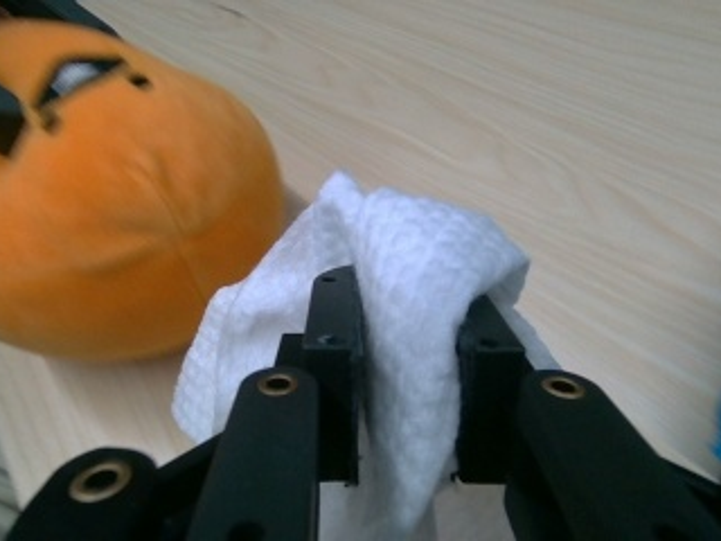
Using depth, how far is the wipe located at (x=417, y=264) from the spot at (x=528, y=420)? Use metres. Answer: 0.032 m
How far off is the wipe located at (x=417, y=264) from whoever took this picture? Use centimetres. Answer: 8.5 cm
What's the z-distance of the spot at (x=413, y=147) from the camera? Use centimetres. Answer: 25.8 cm
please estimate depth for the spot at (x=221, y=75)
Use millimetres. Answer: 336 mm
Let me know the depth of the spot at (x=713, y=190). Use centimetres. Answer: 21.4 cm
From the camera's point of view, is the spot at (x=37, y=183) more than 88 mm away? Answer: yes
